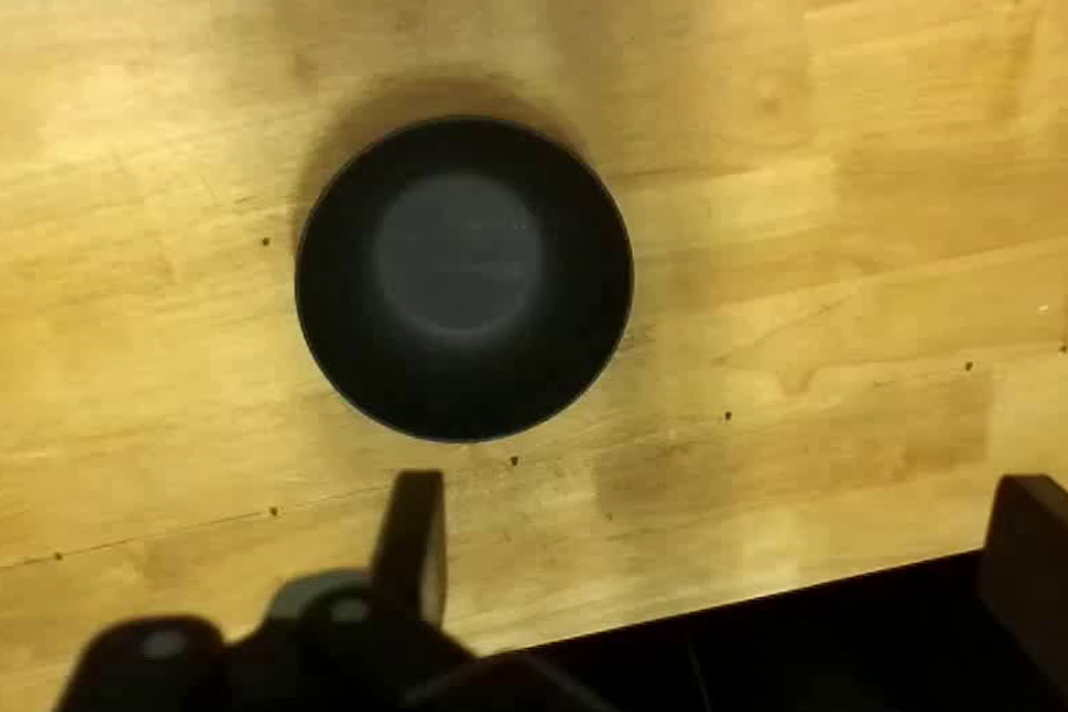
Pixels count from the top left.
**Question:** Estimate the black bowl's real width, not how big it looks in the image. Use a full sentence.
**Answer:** The black bowl is roughly 17.0 centimeters across.

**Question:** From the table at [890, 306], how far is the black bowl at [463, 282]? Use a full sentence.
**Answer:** In the real scene, the table and the black bowl are separated by 25.2 centimeters, point to point.

